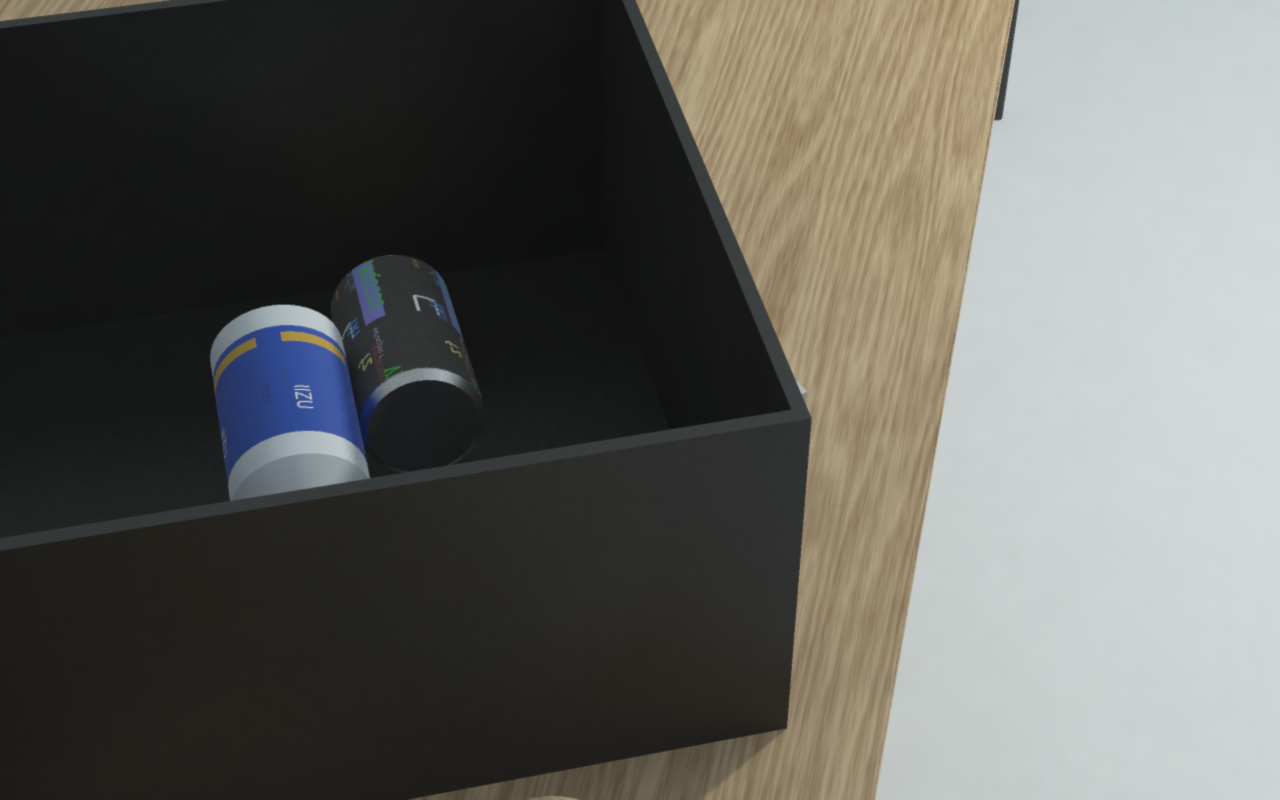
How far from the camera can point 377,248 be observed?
4.347 ft

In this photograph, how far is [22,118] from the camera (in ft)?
3.951

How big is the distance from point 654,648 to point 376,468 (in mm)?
266

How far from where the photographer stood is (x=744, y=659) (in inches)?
41.22

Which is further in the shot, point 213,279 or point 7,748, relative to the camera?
point 213,279

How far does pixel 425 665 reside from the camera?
0.995 metres

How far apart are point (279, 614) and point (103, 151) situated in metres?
0.398

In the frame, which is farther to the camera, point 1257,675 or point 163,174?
point 1257,675

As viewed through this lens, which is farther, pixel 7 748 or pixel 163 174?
pixel 163 174

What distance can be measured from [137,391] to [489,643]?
377mm

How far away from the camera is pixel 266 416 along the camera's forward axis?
1048 millimetres

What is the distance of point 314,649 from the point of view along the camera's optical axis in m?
0.970

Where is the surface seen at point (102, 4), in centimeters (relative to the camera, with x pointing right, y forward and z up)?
(-39.6, 157.7, 29.1)

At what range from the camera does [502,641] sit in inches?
39.22

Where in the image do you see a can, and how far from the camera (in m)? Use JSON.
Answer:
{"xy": [407, 364], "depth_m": 1.089}

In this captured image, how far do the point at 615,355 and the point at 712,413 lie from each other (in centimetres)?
18.7

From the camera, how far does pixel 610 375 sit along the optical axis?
1282 millimetres

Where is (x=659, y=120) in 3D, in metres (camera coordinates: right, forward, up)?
(0.010, 1.135, 0.148)
